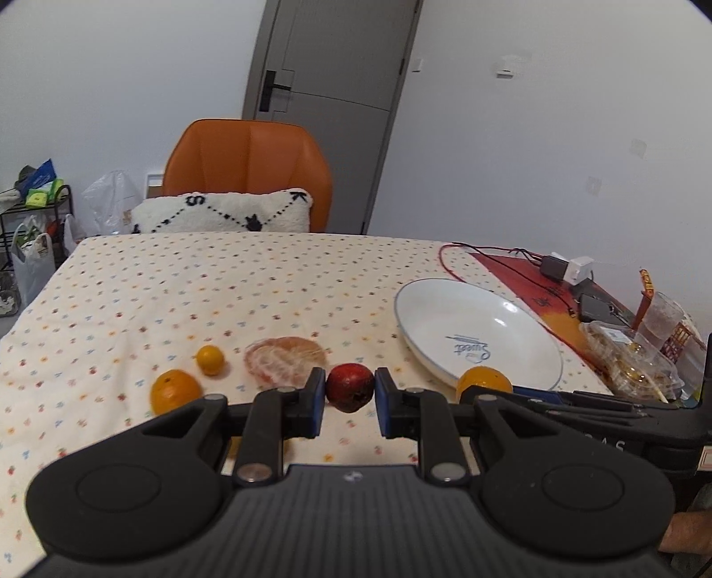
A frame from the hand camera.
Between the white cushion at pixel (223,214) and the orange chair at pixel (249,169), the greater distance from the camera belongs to the orange chair.
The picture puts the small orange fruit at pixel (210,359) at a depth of 25.0 cm.
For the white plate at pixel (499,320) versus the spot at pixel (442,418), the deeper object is the white plate at pixel (499,320).
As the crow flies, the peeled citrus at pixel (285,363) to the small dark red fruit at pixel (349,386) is 13.9 cm.
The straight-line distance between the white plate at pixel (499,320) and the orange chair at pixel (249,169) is 77.9 cm.
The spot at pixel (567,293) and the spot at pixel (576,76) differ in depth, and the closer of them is the spot at pixel (567,293).
